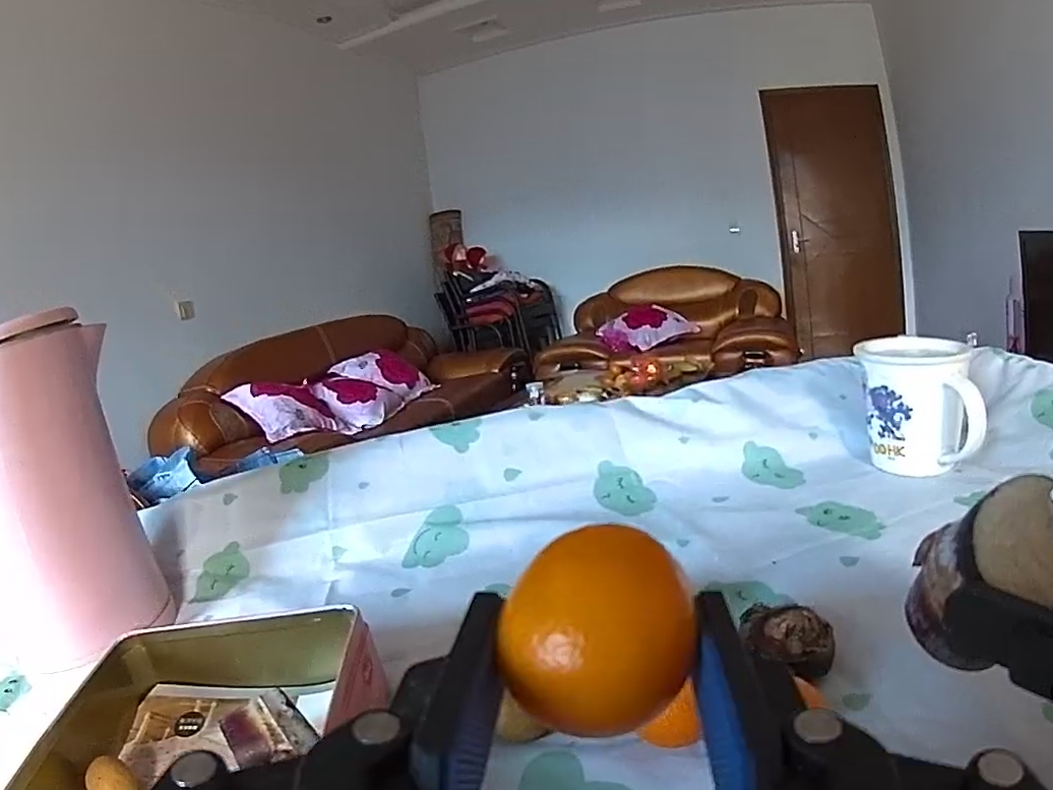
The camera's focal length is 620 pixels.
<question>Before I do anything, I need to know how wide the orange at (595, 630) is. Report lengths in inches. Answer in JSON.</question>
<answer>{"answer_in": 1.4}</answer>
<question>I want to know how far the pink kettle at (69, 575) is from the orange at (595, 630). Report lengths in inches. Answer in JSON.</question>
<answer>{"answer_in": 14.7}</answer>
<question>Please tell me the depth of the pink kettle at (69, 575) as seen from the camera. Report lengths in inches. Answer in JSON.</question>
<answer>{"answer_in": 10.8}</answer>
